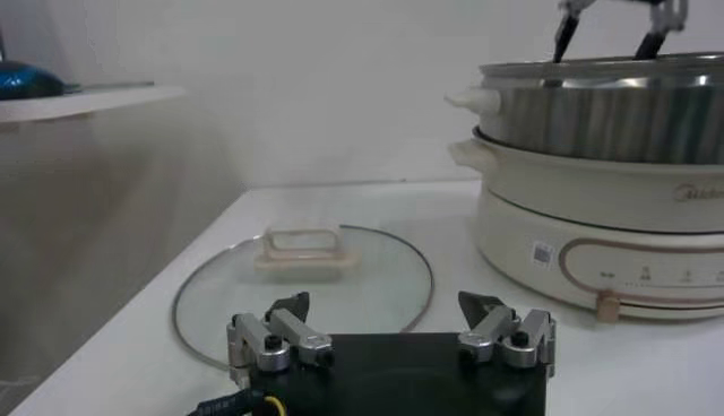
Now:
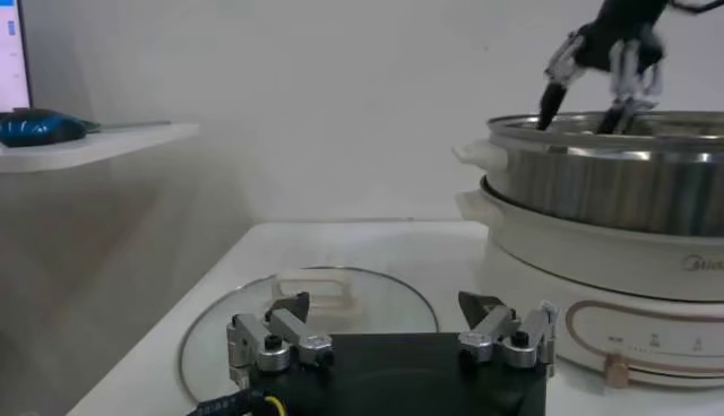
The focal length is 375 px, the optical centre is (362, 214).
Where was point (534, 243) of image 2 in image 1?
[527, 184]
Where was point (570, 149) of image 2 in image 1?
[565, 82]
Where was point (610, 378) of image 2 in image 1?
[601, 313]
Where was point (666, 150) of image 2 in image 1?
[664, 75]
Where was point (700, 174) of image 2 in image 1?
[697, 98]
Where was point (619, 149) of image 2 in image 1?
[615, 77]
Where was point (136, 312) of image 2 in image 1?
[132, 282]
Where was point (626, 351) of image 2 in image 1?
[617, 286]
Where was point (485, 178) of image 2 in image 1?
[478, 127]
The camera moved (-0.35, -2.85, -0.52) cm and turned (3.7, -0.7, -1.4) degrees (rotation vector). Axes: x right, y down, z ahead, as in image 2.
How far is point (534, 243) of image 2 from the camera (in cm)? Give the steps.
Same point in image 1: (527, 184)
Lens distortion: small
Without the rotation = (527, 184) rotated by (-3.7, 0.7, 1.4) degrees = (532, 212)
Parallax in y = 212 - 243 = -31 px
Pixels from centre = 212 - 214 = -2 px
Depth = (focal length · move down - pixels from centre · move ahead) / parallax = (375 · (-2.85) - (-2) · (-0.52)) / (-31) = (-1068.75 - 1.04) / (-31) = -1069.79 / (-31) = 34.5 cm
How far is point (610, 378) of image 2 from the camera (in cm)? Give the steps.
Same point in image 1: (601, 313)
Lens distortion: small
Without the rotation = (601, 313) rotated by (-3.7, 0.7, 1.4) degrees = (610, 346)
Parallax in y = 346 - 378 = -32 px
Pixels from centre = 346 - 214 = 132 px
Depth = (focal length · move down - pixels from centre · move ahead) / parallax = (375 · (-2.85) - 132 · (-0.52)) / (-32) = (-1068.75 - (-68.64)) / (-32) = -1000.11 / (-32) = 31.3 cm
